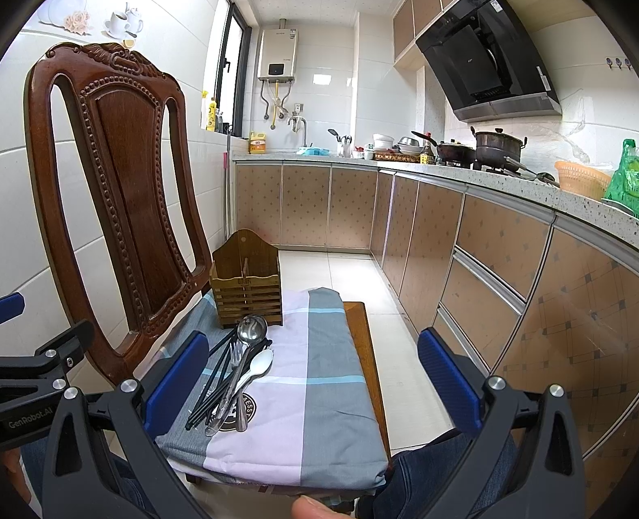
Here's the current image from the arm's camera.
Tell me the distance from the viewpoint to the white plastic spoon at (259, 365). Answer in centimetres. 40.6 cm
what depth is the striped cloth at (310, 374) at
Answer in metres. 0.400 m
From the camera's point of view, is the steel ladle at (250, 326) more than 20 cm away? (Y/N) Y
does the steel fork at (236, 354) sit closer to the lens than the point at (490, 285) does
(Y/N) Y
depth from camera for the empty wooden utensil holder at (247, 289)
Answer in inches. 18.9 in
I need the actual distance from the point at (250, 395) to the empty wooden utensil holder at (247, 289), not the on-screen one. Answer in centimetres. 20.8 cm
